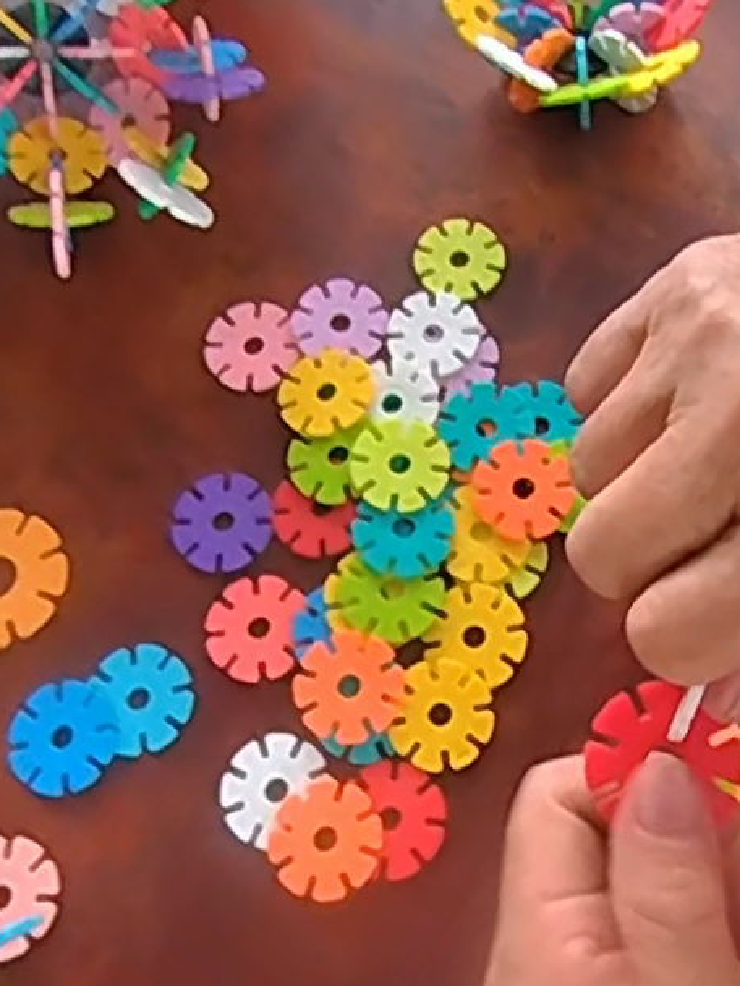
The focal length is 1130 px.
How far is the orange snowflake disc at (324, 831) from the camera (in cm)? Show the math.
Edges: (323, 774), (323, 904)
Physical size ≈ 3.7 cm
Size in pixels = 904 − 774 = 130 px
Depth = focal length × physical size / size in pixels = 1130 × 3.7 / 130 = 32.2 cm
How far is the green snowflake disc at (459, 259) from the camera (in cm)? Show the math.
Edges: (411, 259), (507, 259)
Physical size ≈ 3.4 cm
Size in pixels = 507 − 411 = 96 px
Depth = focal length × physical size / size in pixels = 1130 × 3.4 / 96 = 40.0 cm
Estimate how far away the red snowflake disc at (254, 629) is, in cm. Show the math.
Edges: (255, 576), (255, 684)
Physical size ≈ 3.3 cm
Size in pixels = 684 − 576 = 108 px
Depth = focal length × physical size / size in pixels = 1130 × 3.3 / 108 = 34.5 cm
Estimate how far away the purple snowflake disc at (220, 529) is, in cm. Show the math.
Edges: (170, 525), (272, 525)
Physical size ≈ 3.3 cm
Size in pixels = 272 − 170 = 102 px
Depth = focal length × physical size / size in pixels = 1130 × 3.3 / 102 = 36.6 cm
